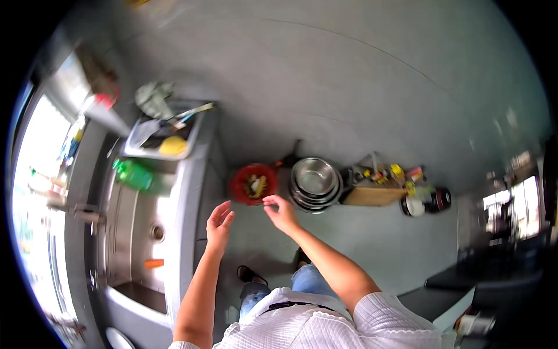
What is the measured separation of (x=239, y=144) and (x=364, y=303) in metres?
1.008

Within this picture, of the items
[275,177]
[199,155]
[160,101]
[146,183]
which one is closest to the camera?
[160,101]

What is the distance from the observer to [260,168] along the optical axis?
1183 millimetres

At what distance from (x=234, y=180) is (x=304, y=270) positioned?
736 mm

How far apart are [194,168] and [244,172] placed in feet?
1.821

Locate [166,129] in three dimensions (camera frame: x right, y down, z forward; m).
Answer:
(-0.482, -0.208, 0.587)

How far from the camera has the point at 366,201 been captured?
1296 millimetres

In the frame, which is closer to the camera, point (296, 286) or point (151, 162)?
point (296, 286)

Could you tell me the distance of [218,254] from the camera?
15.37 inches

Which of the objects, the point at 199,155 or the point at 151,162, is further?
the point at 151,162

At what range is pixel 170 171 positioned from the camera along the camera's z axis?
81.6cm

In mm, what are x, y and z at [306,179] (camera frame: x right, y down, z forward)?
(139, -7, 1157)

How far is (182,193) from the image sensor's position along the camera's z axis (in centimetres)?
57.1

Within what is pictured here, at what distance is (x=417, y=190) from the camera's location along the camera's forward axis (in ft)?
4.782

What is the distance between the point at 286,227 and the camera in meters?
0.459

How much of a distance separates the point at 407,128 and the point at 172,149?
4.007 feet

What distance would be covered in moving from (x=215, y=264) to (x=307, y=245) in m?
0.230

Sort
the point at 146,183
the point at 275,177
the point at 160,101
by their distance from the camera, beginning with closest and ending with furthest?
the point at 160,101
the point at 146,183
the point at 275,177

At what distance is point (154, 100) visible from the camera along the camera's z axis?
43.1 cm

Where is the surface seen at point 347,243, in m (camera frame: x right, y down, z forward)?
(0.531, 0.529, 1.400)

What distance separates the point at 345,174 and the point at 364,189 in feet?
0.589

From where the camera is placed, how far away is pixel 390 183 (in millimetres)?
1229

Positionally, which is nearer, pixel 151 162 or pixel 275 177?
pixel 151 162
